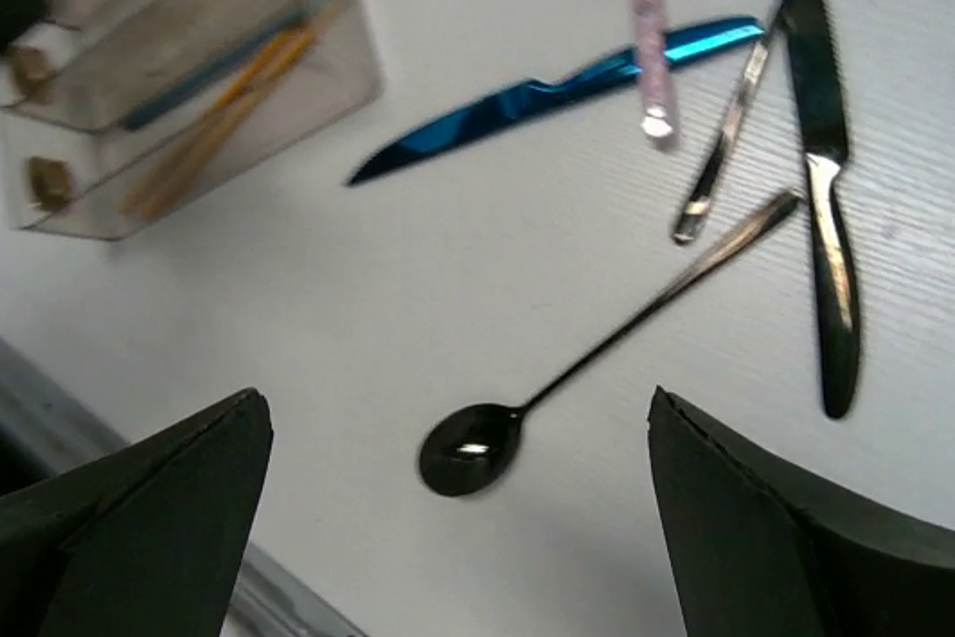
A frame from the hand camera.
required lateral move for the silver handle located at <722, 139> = Right.
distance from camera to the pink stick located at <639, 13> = 305 mm.
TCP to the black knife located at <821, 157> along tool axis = 152 mm.
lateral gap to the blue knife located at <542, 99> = Right: 31 mm.
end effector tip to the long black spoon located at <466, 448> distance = 182 mm.
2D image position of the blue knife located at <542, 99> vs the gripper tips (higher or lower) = Higher.
